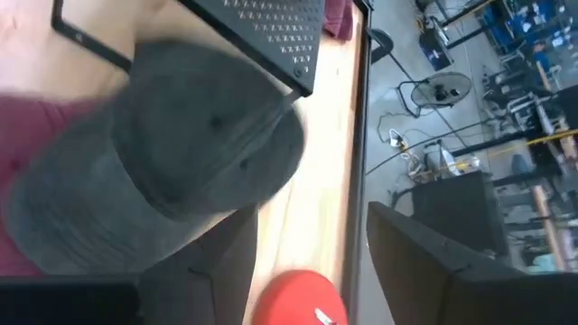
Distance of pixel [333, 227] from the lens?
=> 0.464m
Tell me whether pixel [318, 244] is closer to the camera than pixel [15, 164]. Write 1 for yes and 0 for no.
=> 0
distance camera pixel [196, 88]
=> 0.258m
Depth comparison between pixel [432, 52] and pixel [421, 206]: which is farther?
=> pixel [432, 52]
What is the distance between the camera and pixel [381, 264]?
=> 0.092m
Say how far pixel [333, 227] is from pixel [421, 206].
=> 2.161m
